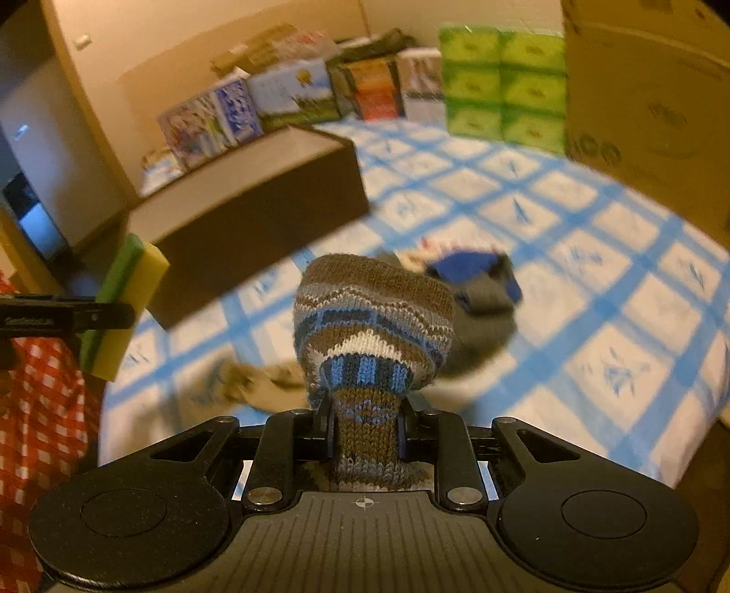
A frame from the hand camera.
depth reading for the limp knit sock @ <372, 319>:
4.3 in
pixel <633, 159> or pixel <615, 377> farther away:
pixel <633, 159>
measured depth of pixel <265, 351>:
14.1 in
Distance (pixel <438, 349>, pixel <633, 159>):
22.2 in
